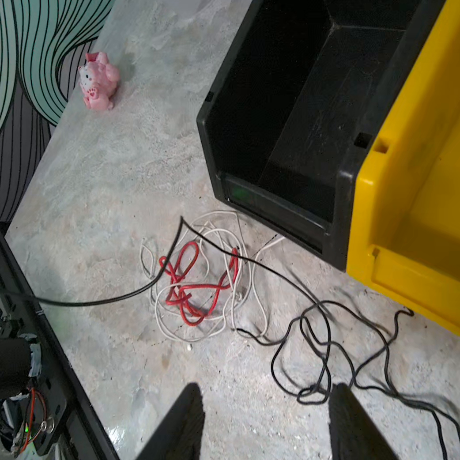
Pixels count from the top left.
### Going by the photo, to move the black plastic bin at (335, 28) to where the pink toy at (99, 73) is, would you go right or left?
Left.

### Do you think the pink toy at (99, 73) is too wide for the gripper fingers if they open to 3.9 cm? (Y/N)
Y.

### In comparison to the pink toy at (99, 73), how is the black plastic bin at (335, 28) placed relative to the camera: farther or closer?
Closer.

